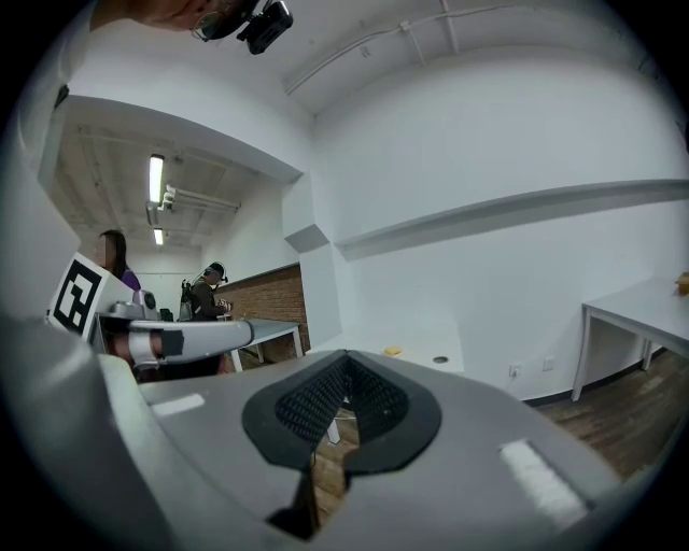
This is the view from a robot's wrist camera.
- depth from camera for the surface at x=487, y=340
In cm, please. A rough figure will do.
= 82
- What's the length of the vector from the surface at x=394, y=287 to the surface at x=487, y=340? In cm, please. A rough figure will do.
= 74
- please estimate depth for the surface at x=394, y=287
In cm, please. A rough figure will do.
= 119
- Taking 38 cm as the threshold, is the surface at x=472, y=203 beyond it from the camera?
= yes
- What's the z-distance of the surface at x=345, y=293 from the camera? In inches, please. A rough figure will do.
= 52
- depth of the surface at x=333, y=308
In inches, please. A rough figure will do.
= 50
